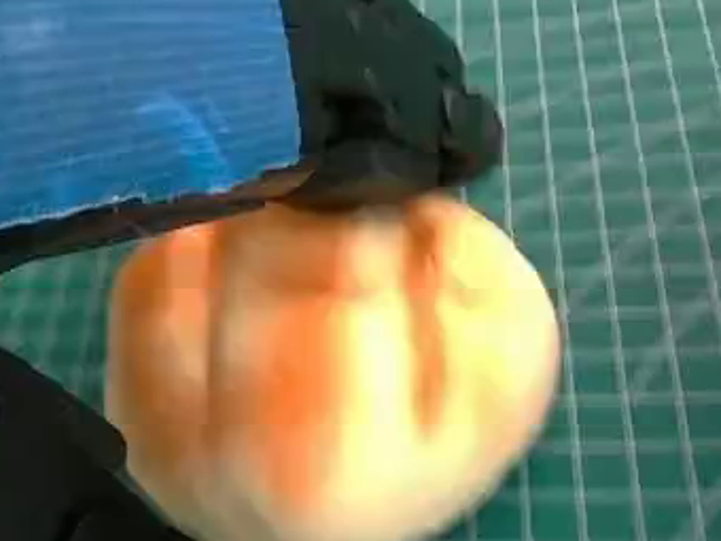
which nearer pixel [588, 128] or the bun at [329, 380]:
The bun at [329, 380].
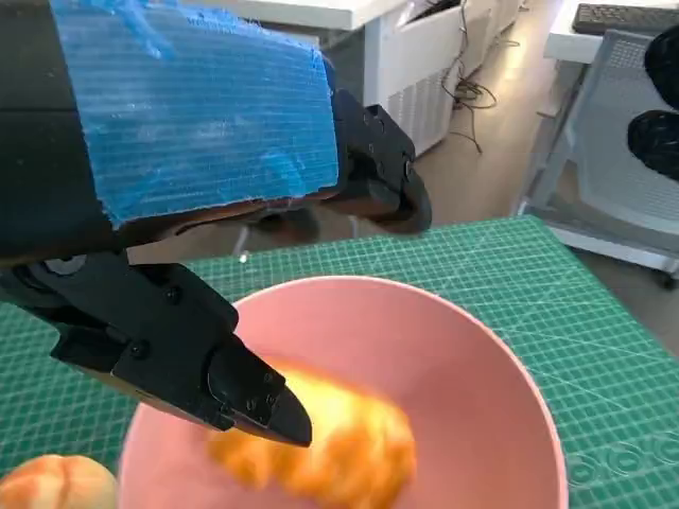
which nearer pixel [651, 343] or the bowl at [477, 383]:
The bowl at [477, 383].
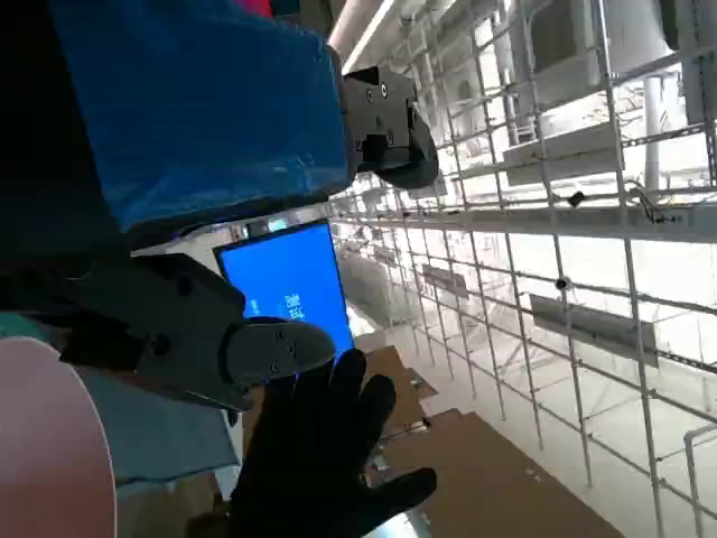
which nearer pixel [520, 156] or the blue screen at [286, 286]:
The blue screen at [286, 286].
